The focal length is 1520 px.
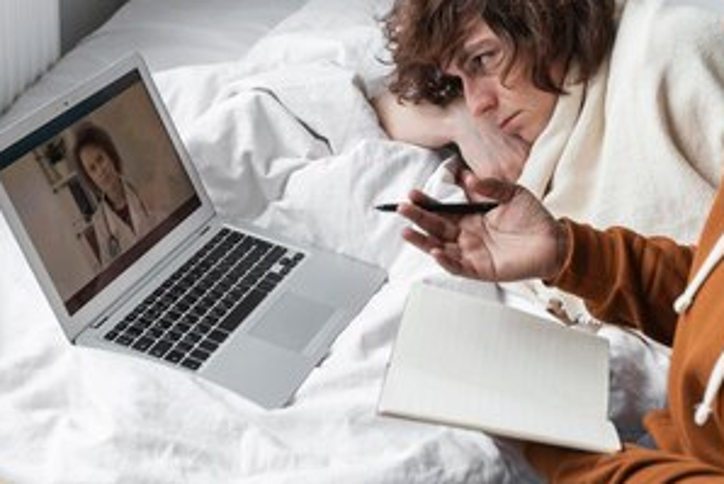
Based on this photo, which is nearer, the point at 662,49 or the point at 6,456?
the point at 6,456

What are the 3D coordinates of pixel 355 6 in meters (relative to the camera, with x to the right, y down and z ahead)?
(-0.01, -0.34, 2.20)

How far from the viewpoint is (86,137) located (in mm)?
1557

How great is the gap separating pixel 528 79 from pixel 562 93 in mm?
44

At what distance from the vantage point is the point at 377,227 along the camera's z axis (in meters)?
1.68

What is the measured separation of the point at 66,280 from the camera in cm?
150

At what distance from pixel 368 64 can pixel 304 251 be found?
1.28 ft

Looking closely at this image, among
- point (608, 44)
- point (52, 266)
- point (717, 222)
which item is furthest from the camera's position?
point (608, 44)

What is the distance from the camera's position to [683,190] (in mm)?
1640

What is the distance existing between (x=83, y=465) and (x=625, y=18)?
0.87 meters

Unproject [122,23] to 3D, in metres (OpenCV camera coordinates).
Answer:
(-0.34, -0.32, 2.21)

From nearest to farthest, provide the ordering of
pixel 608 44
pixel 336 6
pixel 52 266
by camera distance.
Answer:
1. pixel 52 266
2. pixel 608 44
3. pixel 336 6

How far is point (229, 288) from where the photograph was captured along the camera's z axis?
161cm

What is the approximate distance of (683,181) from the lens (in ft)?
5.39

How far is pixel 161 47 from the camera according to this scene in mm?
2139

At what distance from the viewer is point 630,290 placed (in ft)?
4.48

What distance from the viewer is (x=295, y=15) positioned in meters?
2.17

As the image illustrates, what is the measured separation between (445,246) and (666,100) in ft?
1.44

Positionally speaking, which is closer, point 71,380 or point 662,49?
point 71,380

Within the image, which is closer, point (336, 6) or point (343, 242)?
point (343, 242)

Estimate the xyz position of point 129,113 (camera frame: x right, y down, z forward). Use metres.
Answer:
(-0.24, -0.14, 1.62)

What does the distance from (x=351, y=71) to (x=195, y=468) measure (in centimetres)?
70

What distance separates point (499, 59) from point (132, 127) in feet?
1.50
